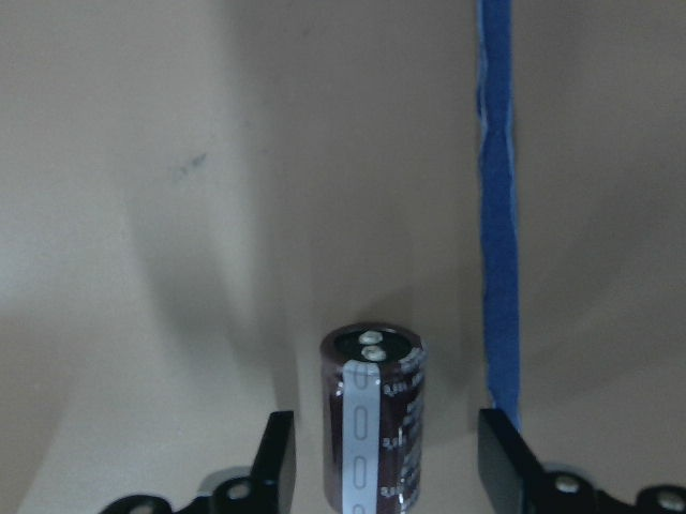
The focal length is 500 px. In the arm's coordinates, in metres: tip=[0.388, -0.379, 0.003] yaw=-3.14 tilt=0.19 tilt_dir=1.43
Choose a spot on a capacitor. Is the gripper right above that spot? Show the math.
Capacitor: pixel (372, 361)
Where the gripper would land: (384, 436)
Offset right in the image: about -0.005 m
Offset up in the image: about 0.037 m
Image right, in the arm's axes = (cos(yaw), sin(yaw)) = (cos(-3.14), sin(-3.14)) = (-1.000, -0.002)
Image up, in the arm's axes = (-sin(yaw), cos(yaw)) = (0.002, -1.000)
Move = offset right * image right + offset up * image up = -0.005 * (-1.000, -0.002) + 0.037 * (0.002, -1.000) = (0.005, -0.037) m
Target = tip + move = (0.388, -0.379) + (0.005, -0.037) = (0.393, -0.416) m
Length of the move = sqrt(0.005^2 + (-0.037)^2) = 0.037 m
Lined up (within 0.02 m)? 0.037 >= 0.02, so no
